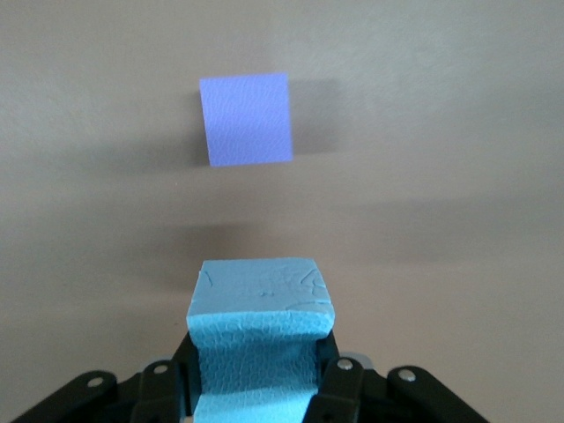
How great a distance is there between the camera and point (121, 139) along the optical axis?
11.33 inches

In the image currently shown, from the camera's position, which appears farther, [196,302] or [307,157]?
[307,157]

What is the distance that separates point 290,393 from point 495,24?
0.985 feet

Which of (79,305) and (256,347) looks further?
(79,305)

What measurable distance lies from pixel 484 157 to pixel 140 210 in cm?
30.6

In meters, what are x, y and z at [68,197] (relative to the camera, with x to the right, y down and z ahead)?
(-0.193, -0.013, 0.302)

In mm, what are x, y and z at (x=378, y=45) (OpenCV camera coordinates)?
(74, -132, 267)

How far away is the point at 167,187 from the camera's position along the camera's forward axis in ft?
0.984

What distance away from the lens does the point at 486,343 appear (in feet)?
1.146

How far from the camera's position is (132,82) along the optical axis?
274 mm

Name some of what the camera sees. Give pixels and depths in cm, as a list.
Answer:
- purple block [246,118]: 22.6 cm
- blue block [261,330]: 13.8 cm

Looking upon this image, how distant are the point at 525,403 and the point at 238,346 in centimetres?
39.8

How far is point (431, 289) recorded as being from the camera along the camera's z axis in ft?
1.087

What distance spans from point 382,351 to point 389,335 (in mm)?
20

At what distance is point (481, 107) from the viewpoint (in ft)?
0.922

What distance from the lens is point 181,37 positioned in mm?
265

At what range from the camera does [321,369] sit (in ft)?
0.409

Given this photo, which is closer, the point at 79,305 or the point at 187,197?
the point at 187,197
